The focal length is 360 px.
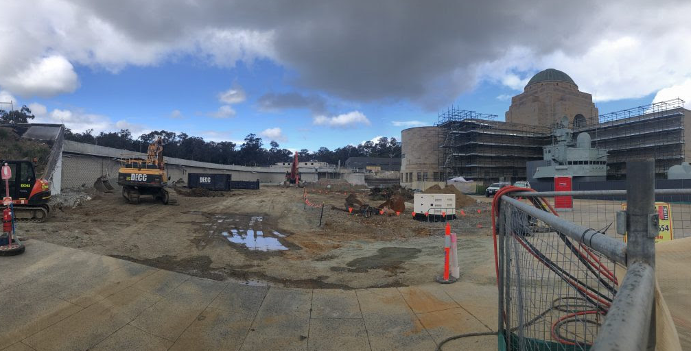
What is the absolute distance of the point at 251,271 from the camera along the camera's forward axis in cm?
809

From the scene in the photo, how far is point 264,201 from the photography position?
29.5 metres

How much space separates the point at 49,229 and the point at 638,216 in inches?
603

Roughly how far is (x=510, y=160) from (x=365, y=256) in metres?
64.3

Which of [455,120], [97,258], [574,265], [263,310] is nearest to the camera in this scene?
[574,265]

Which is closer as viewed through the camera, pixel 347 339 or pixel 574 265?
pixel 574 265

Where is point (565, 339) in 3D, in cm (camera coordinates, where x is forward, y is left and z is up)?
(329, -201, -150)

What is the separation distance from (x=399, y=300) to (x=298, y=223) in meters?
12.2

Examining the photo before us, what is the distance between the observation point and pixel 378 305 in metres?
5.68

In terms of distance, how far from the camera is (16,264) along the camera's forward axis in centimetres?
679

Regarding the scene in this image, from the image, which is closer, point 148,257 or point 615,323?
point 615,323

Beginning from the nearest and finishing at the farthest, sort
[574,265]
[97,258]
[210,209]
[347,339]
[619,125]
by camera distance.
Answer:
[574,265] → [347,339] → [97,258] → [210,209] → [619,125]

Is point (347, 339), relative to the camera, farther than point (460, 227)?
No

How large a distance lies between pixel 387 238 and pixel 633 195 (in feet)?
39.5

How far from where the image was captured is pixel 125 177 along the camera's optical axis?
2106cm

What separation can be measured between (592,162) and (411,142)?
31739mm

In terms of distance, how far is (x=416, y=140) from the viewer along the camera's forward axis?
7236 centimetres

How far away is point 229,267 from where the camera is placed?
8.56 metres

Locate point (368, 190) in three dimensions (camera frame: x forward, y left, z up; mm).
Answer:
(54695, -3542, -2366)

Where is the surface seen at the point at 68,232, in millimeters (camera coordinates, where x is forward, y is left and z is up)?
(11588, 8959, -1833)

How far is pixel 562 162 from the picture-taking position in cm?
4859

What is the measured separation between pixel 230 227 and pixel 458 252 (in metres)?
9.82

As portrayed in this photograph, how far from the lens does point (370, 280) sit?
24.0 ft
